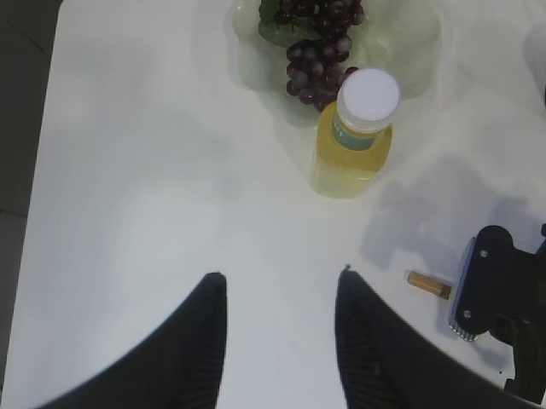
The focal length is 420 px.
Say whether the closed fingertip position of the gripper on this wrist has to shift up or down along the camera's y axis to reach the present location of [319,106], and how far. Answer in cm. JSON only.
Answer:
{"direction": "up", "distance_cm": 12.6}

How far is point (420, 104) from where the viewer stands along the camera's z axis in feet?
1.597

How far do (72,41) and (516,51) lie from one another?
0.533 metres

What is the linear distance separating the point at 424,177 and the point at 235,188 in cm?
21.1

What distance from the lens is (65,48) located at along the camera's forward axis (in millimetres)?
522

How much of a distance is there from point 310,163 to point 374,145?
0.516 ft

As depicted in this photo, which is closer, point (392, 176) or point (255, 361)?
point (255, 361)

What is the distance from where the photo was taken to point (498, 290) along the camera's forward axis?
0.283 m

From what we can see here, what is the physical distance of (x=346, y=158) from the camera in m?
0.338

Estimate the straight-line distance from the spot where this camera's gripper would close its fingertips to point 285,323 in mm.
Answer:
339

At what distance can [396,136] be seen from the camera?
0.480 meters

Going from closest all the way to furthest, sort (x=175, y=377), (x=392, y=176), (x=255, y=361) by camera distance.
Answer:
1. (x=175, y=377)
2. (x=255, y=361)
3. (x=392, y=176)

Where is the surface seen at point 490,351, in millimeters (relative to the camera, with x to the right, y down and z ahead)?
(218, 162, 427)

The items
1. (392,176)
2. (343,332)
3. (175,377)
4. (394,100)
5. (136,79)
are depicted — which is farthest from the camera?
(136,79)

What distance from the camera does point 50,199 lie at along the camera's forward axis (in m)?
0.483

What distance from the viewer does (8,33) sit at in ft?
3.011

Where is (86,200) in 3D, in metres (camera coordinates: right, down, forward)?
(-0.213, 0.011, 0.481)

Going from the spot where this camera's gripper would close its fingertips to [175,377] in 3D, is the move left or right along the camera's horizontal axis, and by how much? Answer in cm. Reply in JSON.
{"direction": "left", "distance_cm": 1.8}

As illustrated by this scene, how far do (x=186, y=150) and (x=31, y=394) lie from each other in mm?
304

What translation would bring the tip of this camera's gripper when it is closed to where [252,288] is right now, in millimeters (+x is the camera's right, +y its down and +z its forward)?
(-24, 73, 331)

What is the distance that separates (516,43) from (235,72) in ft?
1.090

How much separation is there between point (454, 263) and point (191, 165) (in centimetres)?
30.7

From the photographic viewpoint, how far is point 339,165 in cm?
34.5

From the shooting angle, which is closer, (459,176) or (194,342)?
(194,342)

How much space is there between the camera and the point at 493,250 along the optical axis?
0.291 metres

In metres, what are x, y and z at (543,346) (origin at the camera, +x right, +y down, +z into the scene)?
(0.170, 0.098, 0.266)

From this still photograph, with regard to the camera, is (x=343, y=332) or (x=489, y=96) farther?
(x=489, y=96)
